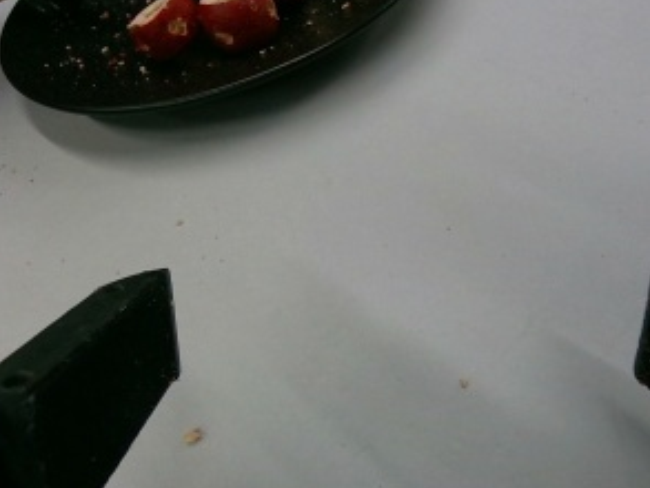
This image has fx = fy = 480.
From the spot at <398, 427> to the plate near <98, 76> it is 18.3 cm.
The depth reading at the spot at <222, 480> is 11.7 cm.
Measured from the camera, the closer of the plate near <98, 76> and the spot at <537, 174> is the spot at <537, 174>.
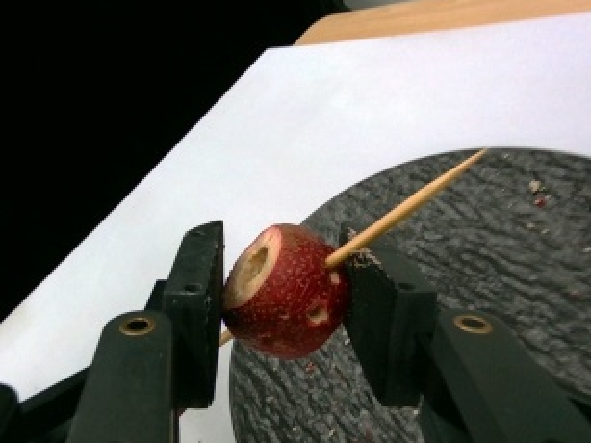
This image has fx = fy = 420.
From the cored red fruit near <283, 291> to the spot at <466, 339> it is 3.6 cm.
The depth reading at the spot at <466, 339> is 6.6 cm.
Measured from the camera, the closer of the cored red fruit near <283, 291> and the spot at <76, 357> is the cored red fruit near <283, 291>.
